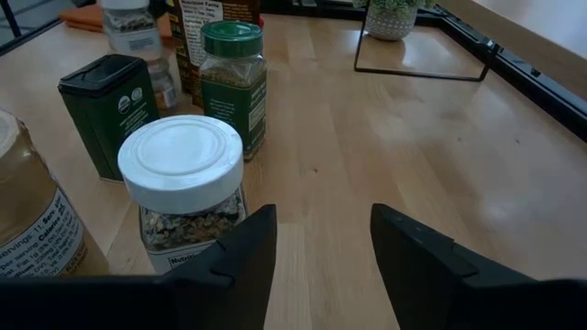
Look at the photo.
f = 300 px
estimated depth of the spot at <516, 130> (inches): 14
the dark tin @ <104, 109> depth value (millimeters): 197
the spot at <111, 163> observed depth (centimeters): 23
